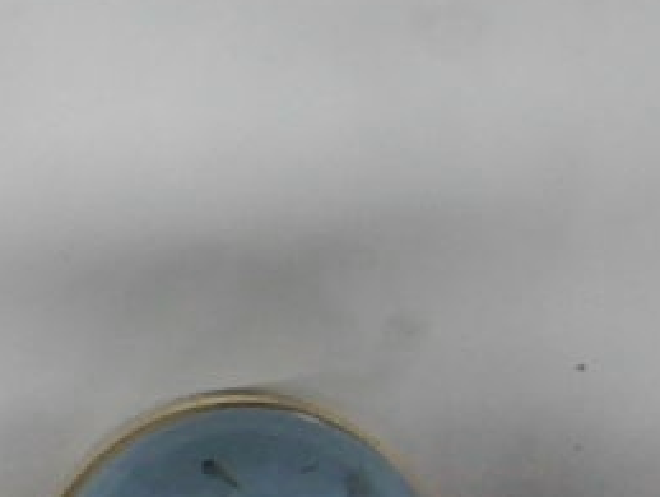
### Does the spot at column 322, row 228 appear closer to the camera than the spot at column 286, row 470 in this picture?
nope

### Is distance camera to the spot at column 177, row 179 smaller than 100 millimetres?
nope

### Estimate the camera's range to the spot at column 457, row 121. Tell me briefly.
The spot at column 457, row 121 sits about 208 millimetres away.

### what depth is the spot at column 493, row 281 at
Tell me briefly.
The depth is 205 millimetres.

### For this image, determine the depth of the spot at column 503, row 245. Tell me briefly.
Roughly 206 millimetres.

